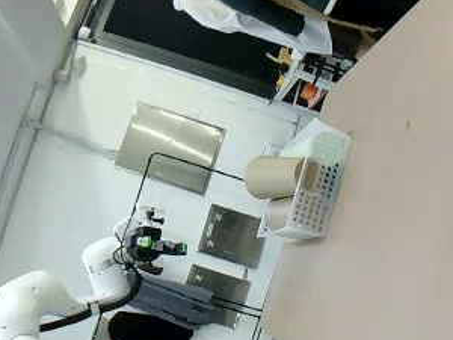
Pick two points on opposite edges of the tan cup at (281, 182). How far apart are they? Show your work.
Actual size ~ 7.2 cm
Opposite edges: (281, 157), (281, 197)
Size in pixels = 197 - 157 = 40 px
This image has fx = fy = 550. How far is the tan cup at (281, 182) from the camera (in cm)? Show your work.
Depth = focal length * actual size / size in pixels = 550 * 7.2 / 40 = 99.0 cm
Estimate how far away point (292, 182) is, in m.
0.943
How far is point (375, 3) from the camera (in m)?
2.025
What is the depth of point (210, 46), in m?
4.219
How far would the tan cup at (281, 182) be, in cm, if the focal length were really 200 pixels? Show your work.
Depth = focal length * actual size / size in pixels = 200 * 7.2 / 40 = 36.0 cm
